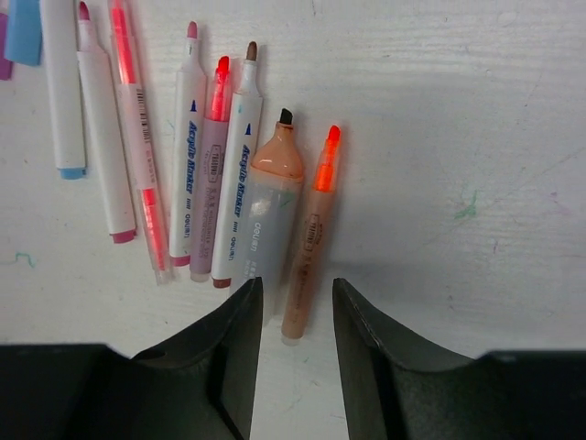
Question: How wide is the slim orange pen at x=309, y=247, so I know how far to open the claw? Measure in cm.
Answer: 1.1 centimeters

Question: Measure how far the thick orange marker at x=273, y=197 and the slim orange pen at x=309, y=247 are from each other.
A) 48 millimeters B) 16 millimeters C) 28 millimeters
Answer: C

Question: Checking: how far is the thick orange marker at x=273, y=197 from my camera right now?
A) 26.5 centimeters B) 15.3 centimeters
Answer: B

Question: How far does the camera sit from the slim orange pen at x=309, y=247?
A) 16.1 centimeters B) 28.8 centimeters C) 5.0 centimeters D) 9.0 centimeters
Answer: A

